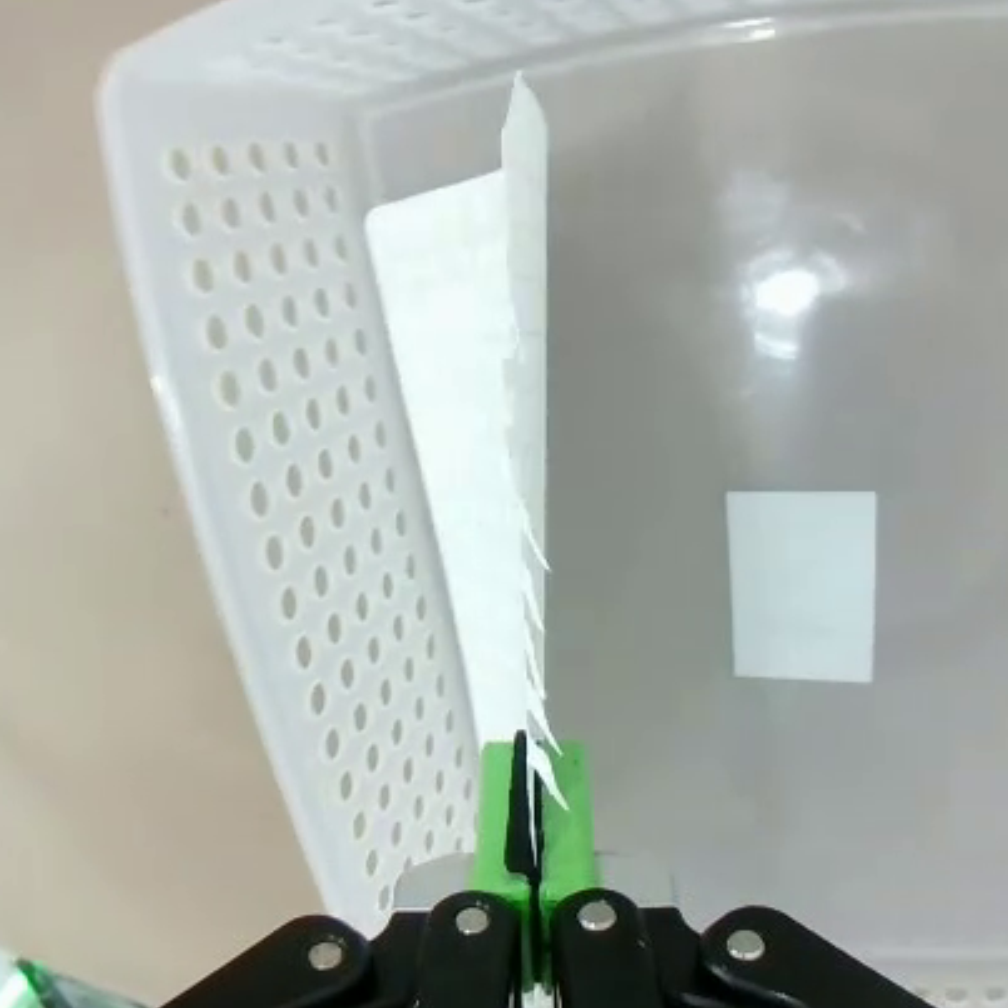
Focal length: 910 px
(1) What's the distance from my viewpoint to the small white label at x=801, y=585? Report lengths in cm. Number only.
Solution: 21.5
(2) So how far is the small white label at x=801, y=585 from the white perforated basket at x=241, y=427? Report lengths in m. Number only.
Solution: 0.133
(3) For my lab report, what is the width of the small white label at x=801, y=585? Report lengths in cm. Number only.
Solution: 3.6
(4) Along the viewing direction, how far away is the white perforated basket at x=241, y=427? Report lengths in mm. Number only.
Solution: 179
